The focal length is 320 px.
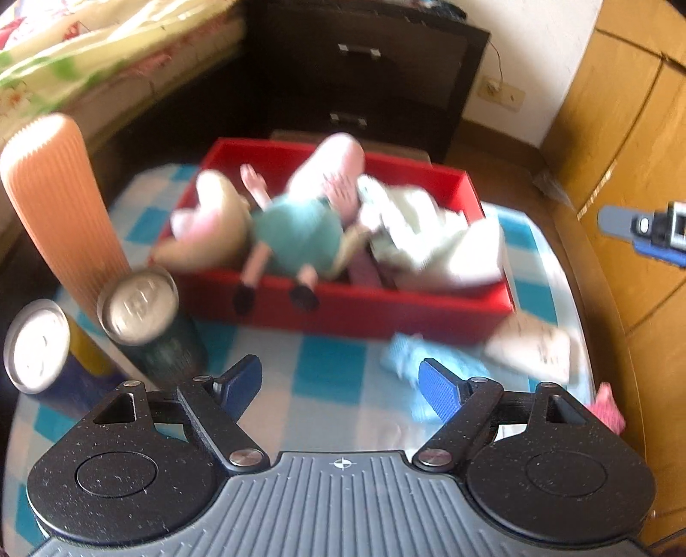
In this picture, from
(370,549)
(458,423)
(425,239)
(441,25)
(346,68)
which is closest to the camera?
(370,549)

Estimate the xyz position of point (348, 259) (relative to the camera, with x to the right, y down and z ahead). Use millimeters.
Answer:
(4, -22, 228)

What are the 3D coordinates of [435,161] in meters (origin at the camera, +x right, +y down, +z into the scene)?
(0.242, -0.332, 0.762)

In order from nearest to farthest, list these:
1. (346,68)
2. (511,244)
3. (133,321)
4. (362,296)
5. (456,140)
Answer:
(133,321)
(362,296)
(511,244)
(346,68)
(456,140)

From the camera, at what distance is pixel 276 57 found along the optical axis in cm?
58.9

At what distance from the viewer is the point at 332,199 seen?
10.10 inches

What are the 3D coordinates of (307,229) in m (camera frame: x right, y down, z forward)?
(-0.024, -0.041, 0.217)

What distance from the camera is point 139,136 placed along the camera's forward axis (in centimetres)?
36.6

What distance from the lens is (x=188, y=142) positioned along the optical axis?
512 millimetres

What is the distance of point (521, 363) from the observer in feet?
0.83

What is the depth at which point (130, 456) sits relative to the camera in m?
0.05

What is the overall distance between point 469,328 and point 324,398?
12.6 centimetres

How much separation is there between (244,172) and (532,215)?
0.95 metres

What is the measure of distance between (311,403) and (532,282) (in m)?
0.28

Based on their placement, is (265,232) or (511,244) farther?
(511,244)

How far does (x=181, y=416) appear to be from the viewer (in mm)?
80

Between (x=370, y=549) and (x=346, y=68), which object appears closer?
(x=370, y=549)

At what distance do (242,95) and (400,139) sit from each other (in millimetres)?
412

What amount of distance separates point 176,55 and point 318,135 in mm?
289

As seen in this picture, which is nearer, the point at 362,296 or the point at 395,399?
the point at 362,296

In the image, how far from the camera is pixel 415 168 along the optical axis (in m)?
0.32

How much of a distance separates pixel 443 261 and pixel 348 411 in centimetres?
13.8

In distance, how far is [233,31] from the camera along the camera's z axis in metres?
0.50
